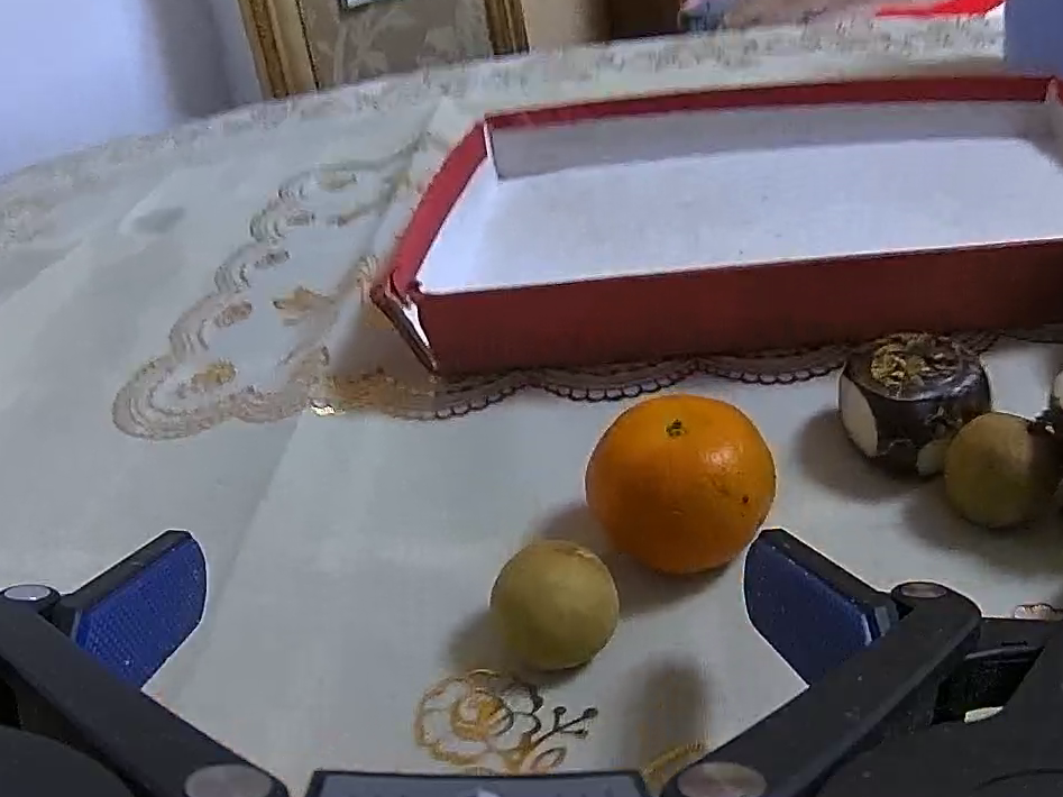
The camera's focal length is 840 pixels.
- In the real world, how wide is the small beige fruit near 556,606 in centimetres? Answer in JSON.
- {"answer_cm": 2.5}
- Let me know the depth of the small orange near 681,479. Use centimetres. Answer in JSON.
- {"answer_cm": 17.2}
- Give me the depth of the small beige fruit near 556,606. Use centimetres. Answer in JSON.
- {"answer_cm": 15.7}
